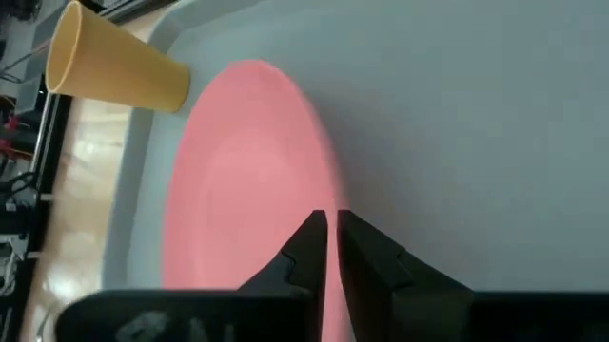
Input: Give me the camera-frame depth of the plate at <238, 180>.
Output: Approx. 242 mm
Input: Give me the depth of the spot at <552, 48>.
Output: Approx. 142 mm
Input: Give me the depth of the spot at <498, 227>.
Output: Approx. 146 mm
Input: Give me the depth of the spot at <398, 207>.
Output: Approx. 176 mm
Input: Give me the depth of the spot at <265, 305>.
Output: Approx. 33 mm
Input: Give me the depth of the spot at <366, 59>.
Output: Approx. 201 mm
